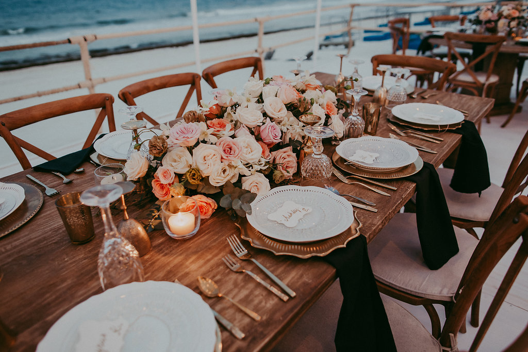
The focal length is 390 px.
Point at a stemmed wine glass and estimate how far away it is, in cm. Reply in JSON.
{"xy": [113, 242], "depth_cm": 82.1}
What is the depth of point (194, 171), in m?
1.059
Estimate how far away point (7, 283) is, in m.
0.889
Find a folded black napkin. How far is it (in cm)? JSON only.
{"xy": [433, 218], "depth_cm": 131.6}
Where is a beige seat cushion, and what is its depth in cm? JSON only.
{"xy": [411, 263], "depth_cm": 131.9}
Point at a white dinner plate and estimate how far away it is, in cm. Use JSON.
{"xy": [311, 222], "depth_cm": 103.0}
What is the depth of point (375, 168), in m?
1.287
